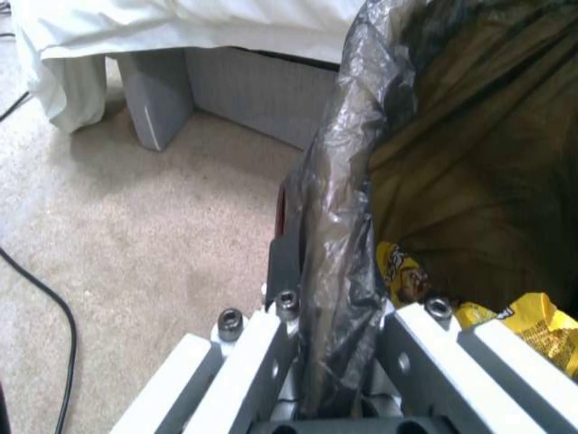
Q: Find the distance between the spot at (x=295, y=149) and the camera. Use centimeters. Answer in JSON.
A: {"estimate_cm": 67.4}
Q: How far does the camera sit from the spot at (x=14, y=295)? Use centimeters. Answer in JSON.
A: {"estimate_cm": 43.5}
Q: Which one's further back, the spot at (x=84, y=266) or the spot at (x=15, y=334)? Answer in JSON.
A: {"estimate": "spot at (x=84, y=266)"}
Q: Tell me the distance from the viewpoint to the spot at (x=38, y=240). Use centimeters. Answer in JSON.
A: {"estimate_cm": 48.9}
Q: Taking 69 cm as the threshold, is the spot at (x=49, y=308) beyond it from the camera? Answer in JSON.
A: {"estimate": false}
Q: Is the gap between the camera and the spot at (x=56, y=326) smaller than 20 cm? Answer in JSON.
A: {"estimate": false}
